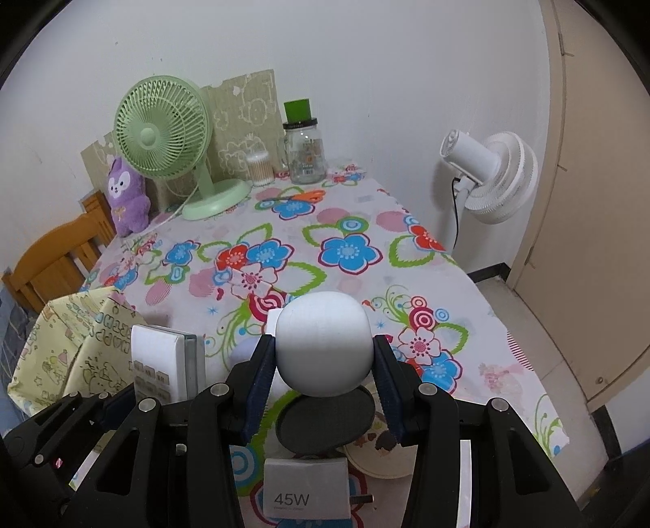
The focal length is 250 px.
Guess how far pixel (510, 387) is from the lens. In m, please. Answer: 0.159
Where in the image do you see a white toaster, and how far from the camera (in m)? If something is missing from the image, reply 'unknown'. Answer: unknown
Do you have the white rounded case in sight? Answer: Yep
